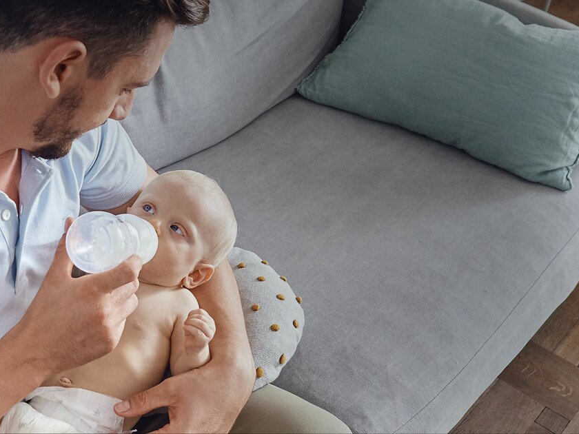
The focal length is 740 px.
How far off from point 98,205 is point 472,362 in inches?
32.1

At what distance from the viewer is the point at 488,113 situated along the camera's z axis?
6.38 ft

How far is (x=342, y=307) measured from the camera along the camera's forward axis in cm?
157

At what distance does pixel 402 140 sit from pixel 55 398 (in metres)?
1.28

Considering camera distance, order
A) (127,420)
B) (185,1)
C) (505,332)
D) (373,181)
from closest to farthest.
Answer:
(185,1)
(127,420)
(505,332)
(373,181)

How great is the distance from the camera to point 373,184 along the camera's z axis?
1918mm

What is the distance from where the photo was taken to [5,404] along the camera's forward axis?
3.16 ft

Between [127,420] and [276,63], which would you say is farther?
[276,63]

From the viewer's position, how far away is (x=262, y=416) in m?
1.22

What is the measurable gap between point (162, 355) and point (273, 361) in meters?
0.22

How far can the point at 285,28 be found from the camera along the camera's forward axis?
2069 mm

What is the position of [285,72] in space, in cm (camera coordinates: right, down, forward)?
(-1, -42, 214)

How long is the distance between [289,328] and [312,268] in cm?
29

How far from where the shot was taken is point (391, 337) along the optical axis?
1.52m

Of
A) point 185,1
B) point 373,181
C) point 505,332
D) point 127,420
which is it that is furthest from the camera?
point 373,181

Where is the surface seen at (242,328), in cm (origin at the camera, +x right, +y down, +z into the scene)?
(-8, 19, 128)

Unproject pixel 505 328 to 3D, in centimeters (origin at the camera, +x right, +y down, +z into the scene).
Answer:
(47, 24, 162)

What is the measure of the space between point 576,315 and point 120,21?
177 centimetres

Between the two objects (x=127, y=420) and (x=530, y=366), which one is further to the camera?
(x=530, y=366)

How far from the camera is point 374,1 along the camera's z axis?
216 cm

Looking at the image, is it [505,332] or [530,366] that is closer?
[505,332]

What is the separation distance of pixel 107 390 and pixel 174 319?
16 cm

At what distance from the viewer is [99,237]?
996 mm
